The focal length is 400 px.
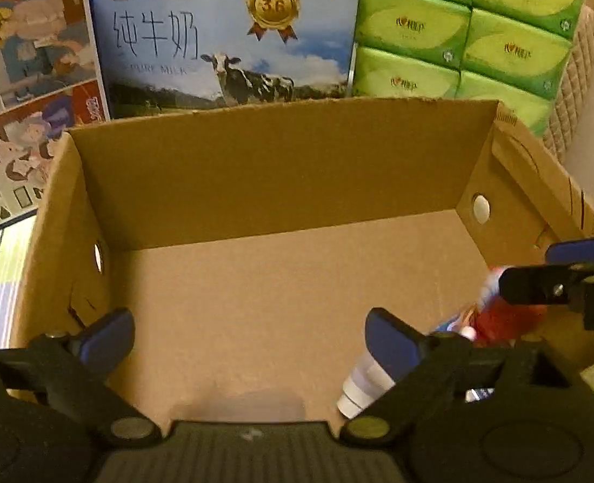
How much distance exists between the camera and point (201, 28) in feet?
1.05

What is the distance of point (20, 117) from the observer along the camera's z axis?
0.865 feet

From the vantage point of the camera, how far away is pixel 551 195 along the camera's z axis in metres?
0.25

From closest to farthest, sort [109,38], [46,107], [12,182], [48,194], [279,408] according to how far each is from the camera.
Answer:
[48,194] < [279,408] < [46,107] < [12,182] < [109,38]

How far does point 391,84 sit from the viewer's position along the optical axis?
0.47 metres

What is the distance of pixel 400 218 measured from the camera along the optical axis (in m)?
0.37

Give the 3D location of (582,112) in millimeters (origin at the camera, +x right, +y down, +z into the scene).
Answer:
(707, -291, 761)

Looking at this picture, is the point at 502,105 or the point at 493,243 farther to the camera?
the point at 493,243

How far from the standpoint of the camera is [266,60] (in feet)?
1.11

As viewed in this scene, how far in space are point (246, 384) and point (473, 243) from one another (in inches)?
9.60

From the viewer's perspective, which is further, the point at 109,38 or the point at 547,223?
the point at 109,38

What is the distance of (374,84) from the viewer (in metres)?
0.47

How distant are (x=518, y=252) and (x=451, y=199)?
0.307 feet

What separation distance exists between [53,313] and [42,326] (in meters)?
0.01

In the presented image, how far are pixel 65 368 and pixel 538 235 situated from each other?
0.31m

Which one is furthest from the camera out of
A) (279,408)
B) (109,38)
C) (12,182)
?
(109,38)

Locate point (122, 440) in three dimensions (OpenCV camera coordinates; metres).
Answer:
(-0.028, 0.034, 0.056)

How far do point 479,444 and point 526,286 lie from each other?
5.39 inches

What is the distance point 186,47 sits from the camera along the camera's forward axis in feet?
1.10

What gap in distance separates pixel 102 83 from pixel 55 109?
46mm

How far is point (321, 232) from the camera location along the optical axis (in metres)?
0.35

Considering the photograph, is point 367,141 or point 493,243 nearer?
point 367,141

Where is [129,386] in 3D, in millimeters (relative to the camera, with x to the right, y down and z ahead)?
(-113, 103, 249)
